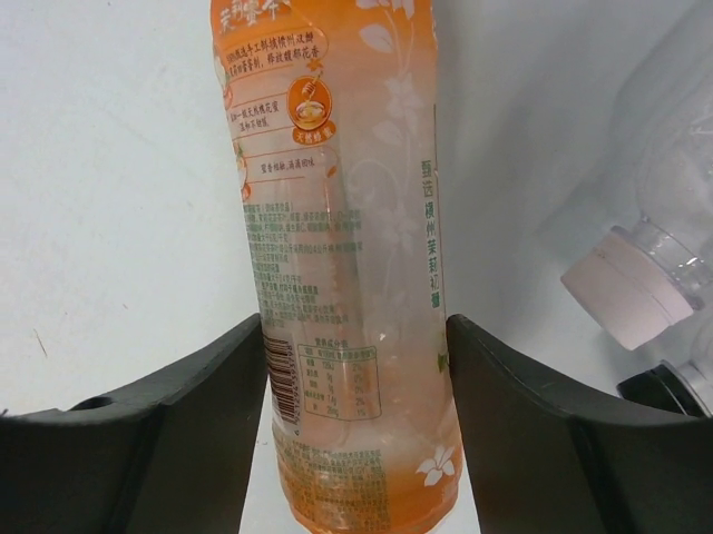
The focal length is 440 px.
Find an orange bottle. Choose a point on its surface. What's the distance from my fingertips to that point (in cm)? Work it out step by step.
Where the fingertips would meet: at (358, 319), depth ≈ 14.9 cm
Orange bottle: at (328, 80), depth ≈ 9.9 cm
Forward = object depth − fingertip depth = 9.9 − 14.9 = -5.0 cm
Right of the fingertips ≈ -0.6 cm
Down from the fingertips ≈ -6.0 cm
Distance = √(forward² + right² + down²) = √((-5.0)² + (-0.6)² + (-6.0)²) = 7.8 cm
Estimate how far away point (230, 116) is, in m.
0.11
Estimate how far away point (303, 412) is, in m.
0.12
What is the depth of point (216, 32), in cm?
11.0
